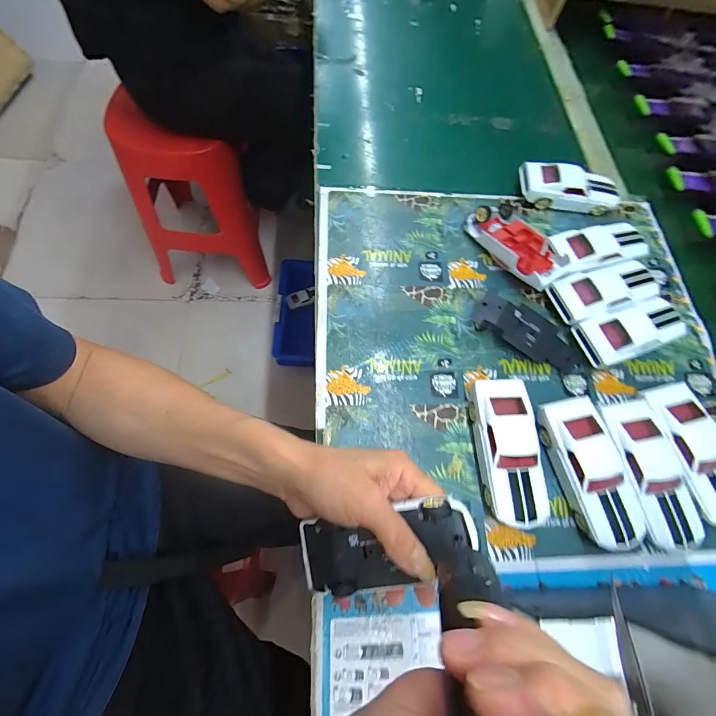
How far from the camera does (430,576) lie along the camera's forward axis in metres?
0.23

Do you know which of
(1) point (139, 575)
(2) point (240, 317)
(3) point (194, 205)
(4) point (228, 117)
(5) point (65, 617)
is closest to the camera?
(5) point (65, 617)

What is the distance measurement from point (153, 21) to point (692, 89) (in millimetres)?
941

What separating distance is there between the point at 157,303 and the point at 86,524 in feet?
3.34

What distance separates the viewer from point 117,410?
305 millimetres

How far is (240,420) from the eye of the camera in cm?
28.5

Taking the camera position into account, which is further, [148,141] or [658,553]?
[148,141]

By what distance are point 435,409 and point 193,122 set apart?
0.88 metres

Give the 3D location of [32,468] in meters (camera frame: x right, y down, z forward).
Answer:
(-0.254, 0.086, 0.269)

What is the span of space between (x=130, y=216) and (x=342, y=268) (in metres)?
1.53

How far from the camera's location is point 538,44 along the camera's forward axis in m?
0.62

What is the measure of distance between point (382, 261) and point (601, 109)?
0.55 metres

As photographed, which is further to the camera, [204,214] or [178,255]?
[204,214]

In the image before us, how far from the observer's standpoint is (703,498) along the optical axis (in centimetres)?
31.5

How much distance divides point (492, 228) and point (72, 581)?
55.6 centimetres

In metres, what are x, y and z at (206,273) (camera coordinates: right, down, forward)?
(-0.534, -0.297, 1.208)

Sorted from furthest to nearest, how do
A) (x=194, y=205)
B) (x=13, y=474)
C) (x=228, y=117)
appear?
(x=194, y=205) > (x=228, y=117) > (x=13, y=474)

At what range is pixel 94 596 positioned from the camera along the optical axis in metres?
0.33

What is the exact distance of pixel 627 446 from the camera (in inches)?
12.54

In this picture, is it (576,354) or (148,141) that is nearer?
(576,354)

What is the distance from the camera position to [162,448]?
0.987ft

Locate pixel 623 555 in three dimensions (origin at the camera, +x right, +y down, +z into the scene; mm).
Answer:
(242, 179, 312)

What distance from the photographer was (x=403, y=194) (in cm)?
45.0
